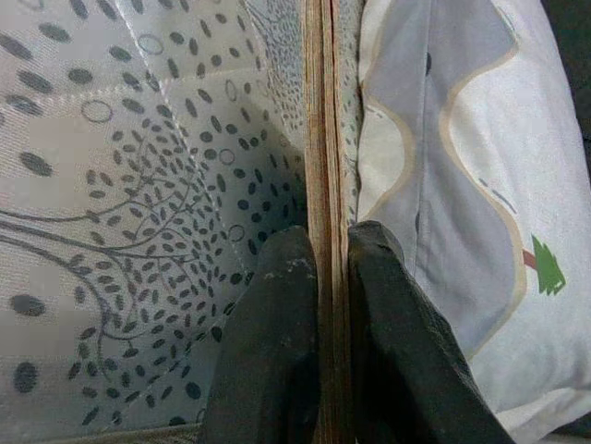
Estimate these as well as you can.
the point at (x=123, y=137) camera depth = 136 mm
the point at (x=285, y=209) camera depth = 221 mm
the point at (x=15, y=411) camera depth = 97 mm
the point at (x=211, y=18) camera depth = 191 mm
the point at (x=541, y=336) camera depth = 250 mm
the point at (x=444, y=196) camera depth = 286 mm
